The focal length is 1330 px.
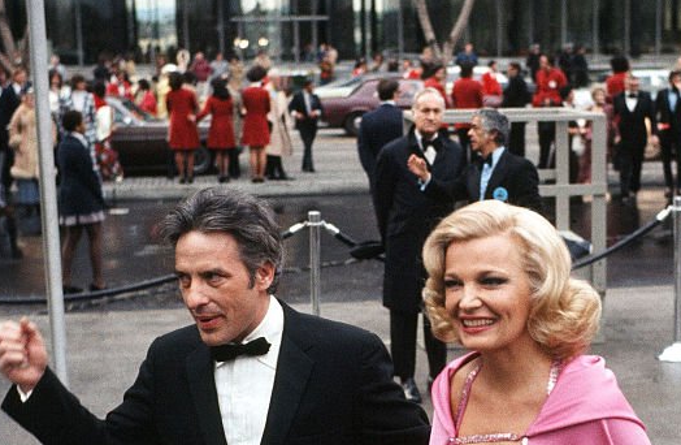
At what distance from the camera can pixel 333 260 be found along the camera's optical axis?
14.6 metres

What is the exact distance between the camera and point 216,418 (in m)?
3.31

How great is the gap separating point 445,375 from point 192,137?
59.9 feet

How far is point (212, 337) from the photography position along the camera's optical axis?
339cm

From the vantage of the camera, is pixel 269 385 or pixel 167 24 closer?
pixel 269 385

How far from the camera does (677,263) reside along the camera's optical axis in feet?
31.6

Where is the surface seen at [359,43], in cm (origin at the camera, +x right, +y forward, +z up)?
(77, 5352, 707)

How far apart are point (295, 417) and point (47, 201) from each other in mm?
4437

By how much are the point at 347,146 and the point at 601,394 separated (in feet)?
85.9

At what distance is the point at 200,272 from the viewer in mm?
3391

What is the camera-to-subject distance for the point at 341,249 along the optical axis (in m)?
15.3

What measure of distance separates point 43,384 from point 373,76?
31.6m

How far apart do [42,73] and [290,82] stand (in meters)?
30.1

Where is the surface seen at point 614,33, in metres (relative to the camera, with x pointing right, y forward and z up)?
(11.28, 55.00, 7.79)

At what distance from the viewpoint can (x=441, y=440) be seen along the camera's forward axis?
3.10m

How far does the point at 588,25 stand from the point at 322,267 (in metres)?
42.7

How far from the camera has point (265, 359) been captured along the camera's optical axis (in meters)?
3.40

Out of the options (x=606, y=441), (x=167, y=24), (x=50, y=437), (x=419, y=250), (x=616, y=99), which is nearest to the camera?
(x=606, y=441)

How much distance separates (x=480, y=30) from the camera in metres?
54.3

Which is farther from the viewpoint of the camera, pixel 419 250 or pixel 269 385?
pixel 419 250

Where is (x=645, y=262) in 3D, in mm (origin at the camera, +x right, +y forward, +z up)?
(3252, 14090, -418)

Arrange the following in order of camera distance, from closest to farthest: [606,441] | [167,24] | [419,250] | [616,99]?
[606,441]
[419,250]
[616,99]
[167,24]

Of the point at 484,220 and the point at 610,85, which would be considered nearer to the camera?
the point at 484,220
